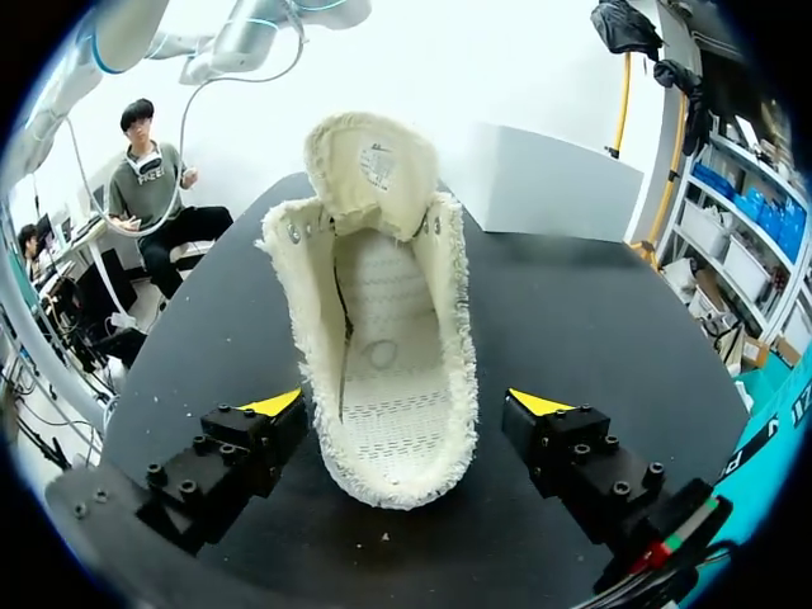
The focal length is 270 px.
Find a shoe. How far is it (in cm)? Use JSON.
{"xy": [381, 330], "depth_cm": 17.5}
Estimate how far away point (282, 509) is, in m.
0.09
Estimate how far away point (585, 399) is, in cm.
14.7
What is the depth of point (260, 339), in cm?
18.0
